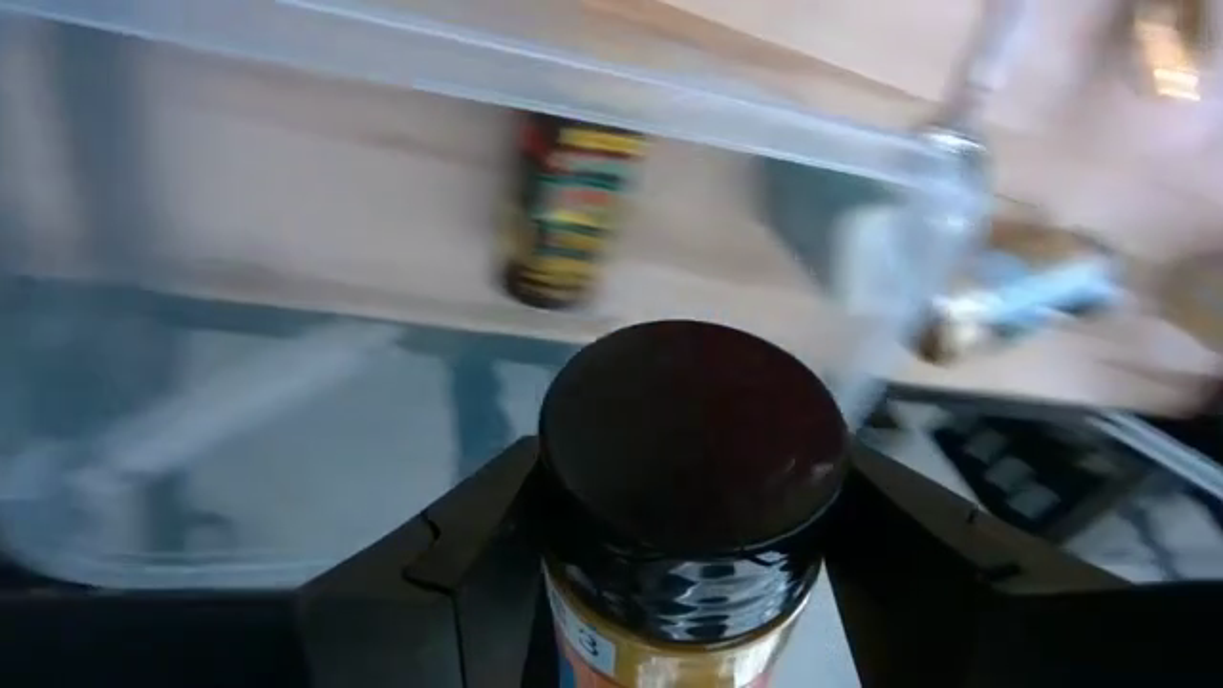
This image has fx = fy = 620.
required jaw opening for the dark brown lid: 1.6 in.
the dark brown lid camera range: 3.3 in.
